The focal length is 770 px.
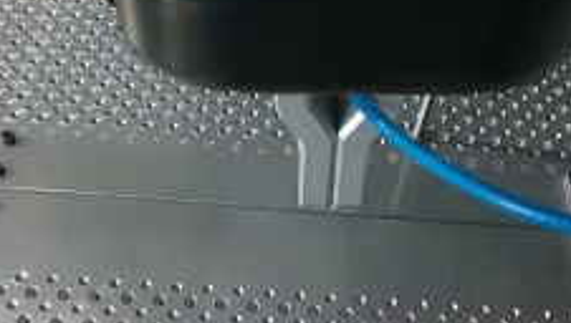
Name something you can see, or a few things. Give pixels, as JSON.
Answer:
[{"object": "blue cable", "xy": [541, 215]}]

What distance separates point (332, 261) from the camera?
51.9cm

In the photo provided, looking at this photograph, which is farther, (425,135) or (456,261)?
(425,135)

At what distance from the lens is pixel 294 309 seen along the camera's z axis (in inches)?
19.42

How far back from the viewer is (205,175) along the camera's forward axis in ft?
1.831

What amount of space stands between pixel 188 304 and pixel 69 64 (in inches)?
9.48

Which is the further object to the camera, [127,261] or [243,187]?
[243,187]

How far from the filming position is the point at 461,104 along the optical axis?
24.59 inches

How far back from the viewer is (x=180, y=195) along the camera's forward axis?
0.545 m

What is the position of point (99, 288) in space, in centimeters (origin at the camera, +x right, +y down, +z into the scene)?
(-11.9, 8.2, 49.2)

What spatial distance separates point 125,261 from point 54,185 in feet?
0.273

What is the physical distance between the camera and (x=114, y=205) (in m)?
0.534

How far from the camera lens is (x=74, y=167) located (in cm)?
55.3

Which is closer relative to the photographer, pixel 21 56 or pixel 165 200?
pixel 165 200

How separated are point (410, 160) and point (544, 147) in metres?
0.108

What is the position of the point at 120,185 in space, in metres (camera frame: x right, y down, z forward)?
(-0.118, 0.017, 0.546)

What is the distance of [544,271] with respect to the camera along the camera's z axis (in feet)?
1.727

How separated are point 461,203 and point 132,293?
0.241m
